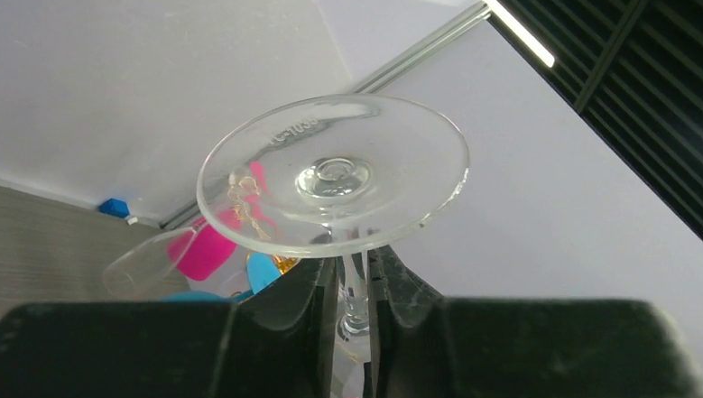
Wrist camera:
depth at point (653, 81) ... 196.3cm
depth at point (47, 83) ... 54.7cm
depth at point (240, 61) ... 69.1cm
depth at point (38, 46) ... 50.4cm
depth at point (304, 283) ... 9.6cm
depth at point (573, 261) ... 73.6cm
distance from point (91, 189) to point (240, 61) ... 38.5cm
